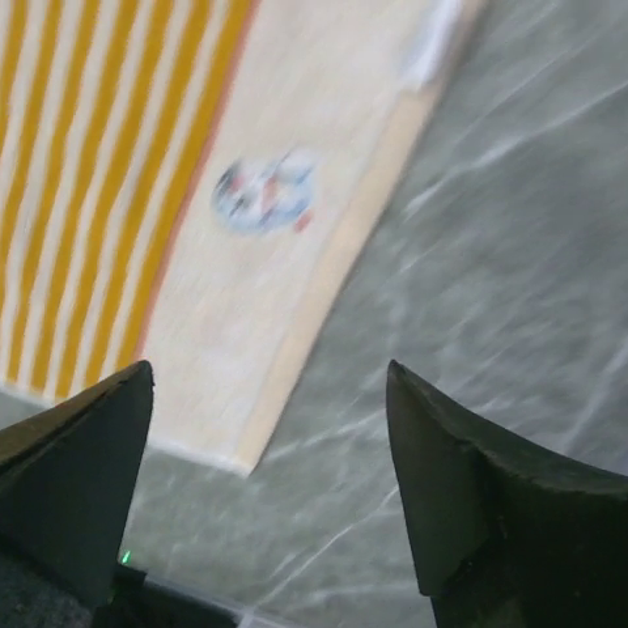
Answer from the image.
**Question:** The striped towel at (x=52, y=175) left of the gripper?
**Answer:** yes

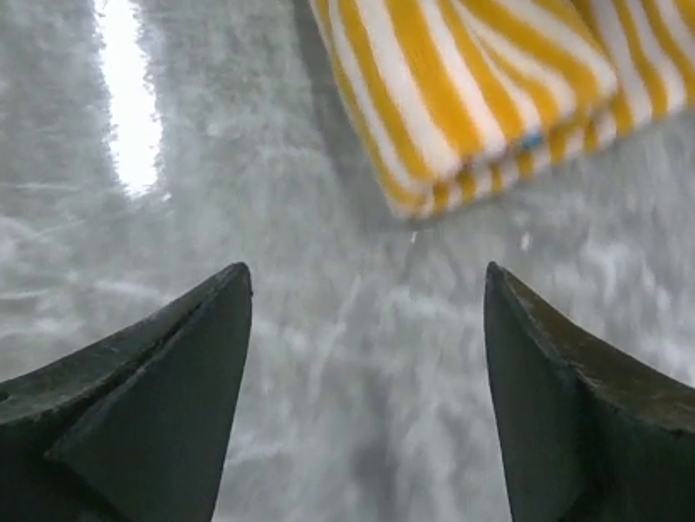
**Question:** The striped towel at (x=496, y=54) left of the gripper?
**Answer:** no

